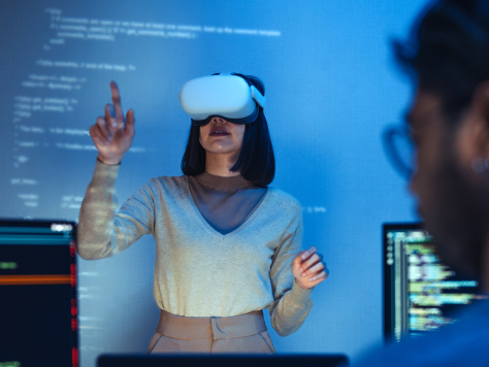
Operator: With the gripper opened to 3.7 ft, will the woman wearing vr headset seen at column 208, row 223 fit between the fingers? Reply YES or NO.
Robot: YES
Operator: What is the longest dimension of the v-neck sweater seen at column 202, row 249, in feet? Roughly is fine.
Robot: 2 ft
Operator: How far away from the viewer does the high-waisted beige trouser sit, in feet? Roughly is fine.
Robot: 6 ft
Operator: What's the depth to the computer monitor seen at column 418, row 284, in feet? Roughly is fine.
Robot: 4 ft
